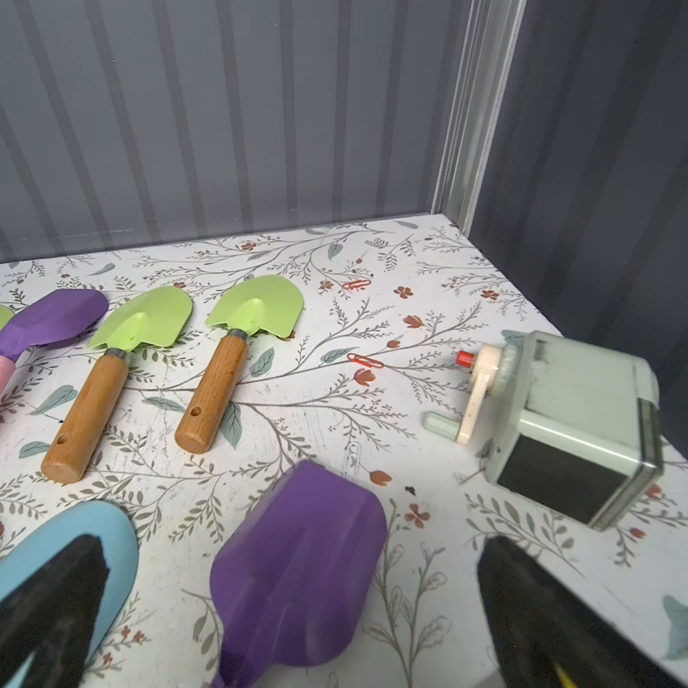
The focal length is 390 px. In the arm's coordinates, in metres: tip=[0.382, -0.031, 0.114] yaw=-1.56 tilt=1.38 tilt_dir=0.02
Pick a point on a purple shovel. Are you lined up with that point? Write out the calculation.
Purple shovel: pixel (291, 574)
Where the gripper would land if lowered vertically: (302, 664)
Error right in the picture ~ -0.004 m
Error up in the picture ~ 0.028 m
Picture right, in the arm's axes = (cos(yaw), sin(yaw)) = (cos(-1.56), sin(-1.56)) = (0.011, -1.000)
Picture up, in the arm's axes = (-sin(yaw), cos(yaw)) = (1.000, 0.011)
Move = error right * picture right + error up * picture up = -0.004 * (0.011, -1.000) + 0.028 * (1.000, 0.011) = (0.028, 0.004) m
Target = tip + move = (0.382, -0.031) + (0.028, 0.004) = (0.410, -0.027) m
Length of the move = sqrt(0.028**2 + 0.004**2) = 0.028 m
Lined up (within 0.02 m)? 0.028 >= 0.02, so no
